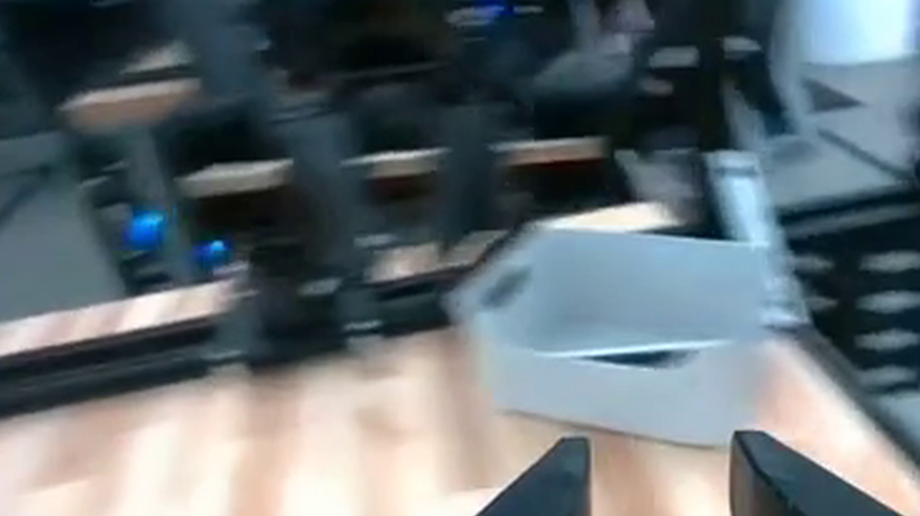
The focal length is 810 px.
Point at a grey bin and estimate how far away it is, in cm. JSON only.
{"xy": [610, 319], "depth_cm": 64.3}
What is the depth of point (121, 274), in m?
2.481
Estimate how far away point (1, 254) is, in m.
3.456
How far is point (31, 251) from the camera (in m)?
3.452
